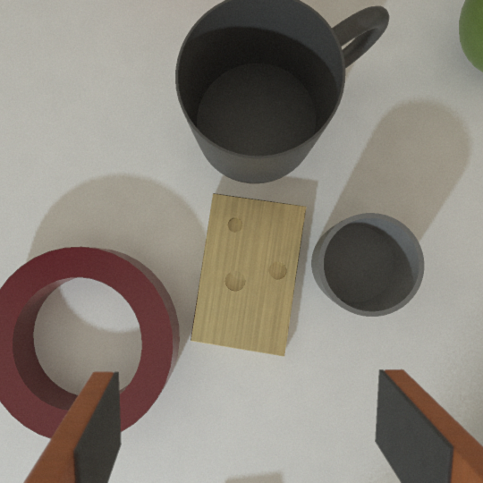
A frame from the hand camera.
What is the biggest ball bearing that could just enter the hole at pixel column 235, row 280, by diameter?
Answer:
About 0.012 m
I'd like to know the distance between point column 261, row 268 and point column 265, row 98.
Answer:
About 0.105 m
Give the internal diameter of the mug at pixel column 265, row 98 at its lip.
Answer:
About 0.075 m
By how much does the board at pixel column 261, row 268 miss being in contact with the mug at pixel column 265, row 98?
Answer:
About 0.010 m
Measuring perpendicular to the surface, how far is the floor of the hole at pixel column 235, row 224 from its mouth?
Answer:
About 0.006 m
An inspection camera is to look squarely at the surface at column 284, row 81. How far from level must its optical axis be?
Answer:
About 90°
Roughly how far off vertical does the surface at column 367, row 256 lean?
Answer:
About 90°
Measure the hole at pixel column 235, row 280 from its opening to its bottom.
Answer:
About 0.004 m
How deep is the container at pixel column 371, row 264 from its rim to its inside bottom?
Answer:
About 0.032 m
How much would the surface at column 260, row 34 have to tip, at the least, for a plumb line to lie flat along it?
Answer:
About 1°
